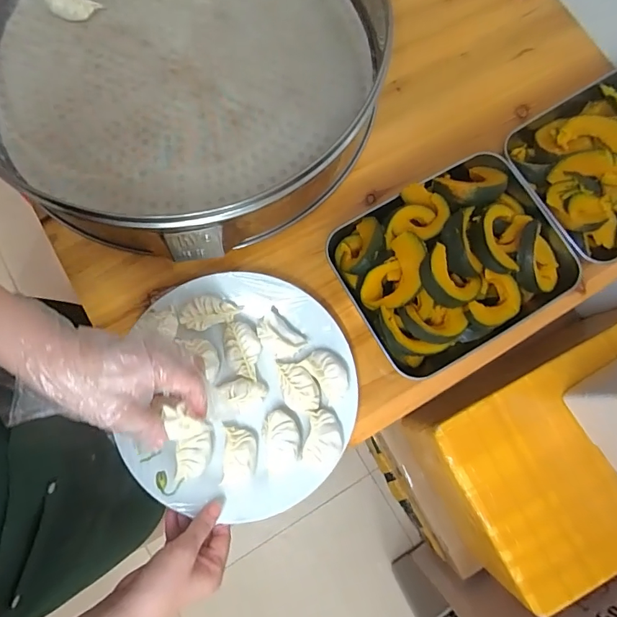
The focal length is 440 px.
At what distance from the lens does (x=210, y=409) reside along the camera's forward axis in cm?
39.2

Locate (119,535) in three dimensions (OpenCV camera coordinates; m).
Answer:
(-0.243, 0.292, 0.560)

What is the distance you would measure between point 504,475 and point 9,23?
933 millimetres

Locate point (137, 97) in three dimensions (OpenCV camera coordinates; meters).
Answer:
(-0.225, -0.278, 0.574)

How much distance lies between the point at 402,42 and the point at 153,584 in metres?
0.700

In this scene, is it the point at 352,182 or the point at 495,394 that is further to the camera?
the point at 495,394

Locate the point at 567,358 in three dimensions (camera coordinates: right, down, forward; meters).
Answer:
(0.394, 0.076, 0.665)

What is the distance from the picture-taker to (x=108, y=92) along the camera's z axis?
572 millimetres

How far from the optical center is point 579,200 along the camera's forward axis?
1.674 feet

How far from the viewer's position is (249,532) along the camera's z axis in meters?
1.193

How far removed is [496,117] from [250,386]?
1.546ft

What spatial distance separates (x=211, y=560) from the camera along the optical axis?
42.2 cm

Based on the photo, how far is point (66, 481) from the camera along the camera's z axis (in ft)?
1.408

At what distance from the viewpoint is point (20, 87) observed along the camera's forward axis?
0.572m

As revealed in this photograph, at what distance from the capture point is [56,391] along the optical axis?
1.011 feet

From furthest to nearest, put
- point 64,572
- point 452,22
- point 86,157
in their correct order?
1. point 452,22
2. point 86,157
3. point 64,572

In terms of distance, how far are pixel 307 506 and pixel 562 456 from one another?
0.783 meters

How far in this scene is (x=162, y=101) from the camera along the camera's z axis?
574 mm

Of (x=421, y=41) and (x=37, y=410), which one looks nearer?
(x=37, y=410)

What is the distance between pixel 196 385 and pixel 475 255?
315mm

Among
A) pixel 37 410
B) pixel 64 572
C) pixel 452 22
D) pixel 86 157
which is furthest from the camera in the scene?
pixel 452 22

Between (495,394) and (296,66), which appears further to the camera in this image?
(495,394)

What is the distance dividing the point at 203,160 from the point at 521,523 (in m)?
0.654
